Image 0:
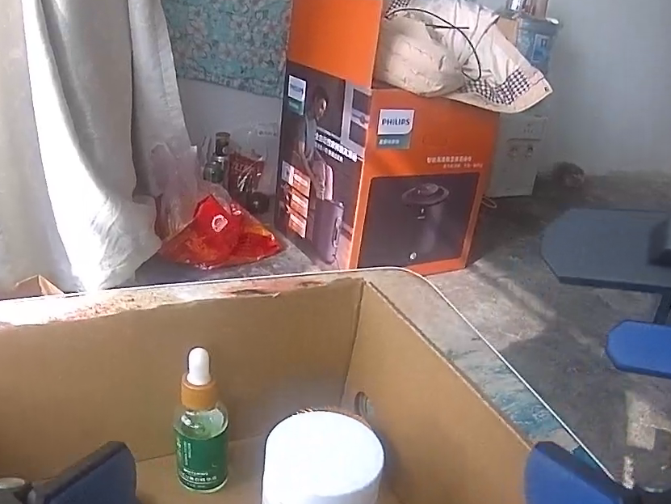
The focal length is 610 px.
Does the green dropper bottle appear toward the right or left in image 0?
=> left
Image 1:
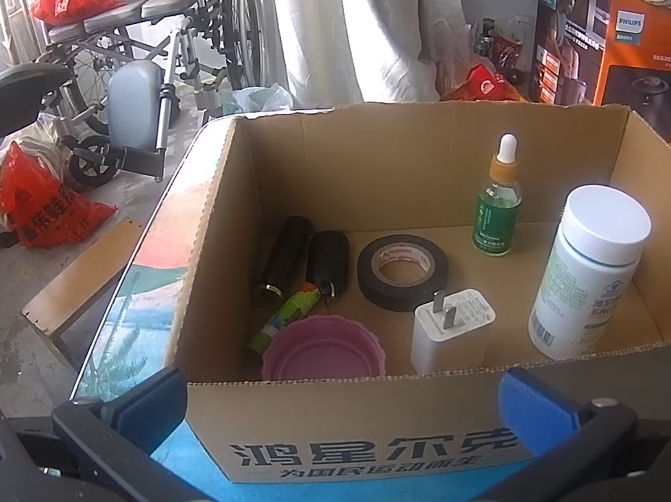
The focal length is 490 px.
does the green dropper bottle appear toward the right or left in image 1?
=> right
